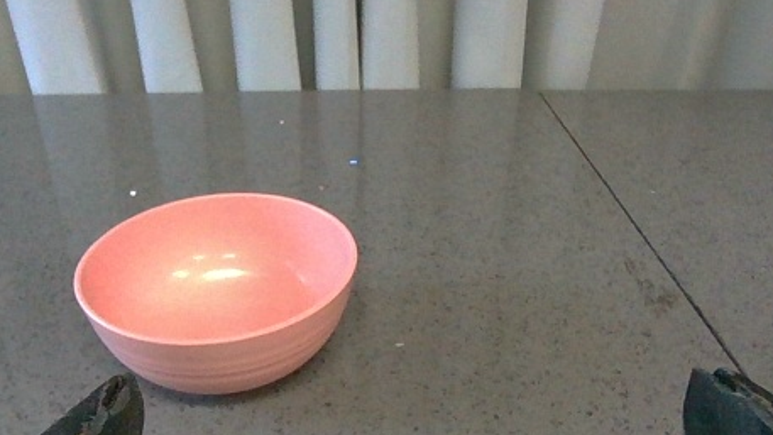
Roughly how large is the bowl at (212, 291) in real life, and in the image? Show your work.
Actual span: about 12.7 cm
Edge pixels: (75, 293), (349, 293)
Span in the image = 349 - 75 = 274 px
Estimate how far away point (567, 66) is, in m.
0.723
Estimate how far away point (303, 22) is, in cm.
70.7
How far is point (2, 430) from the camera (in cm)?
30.9
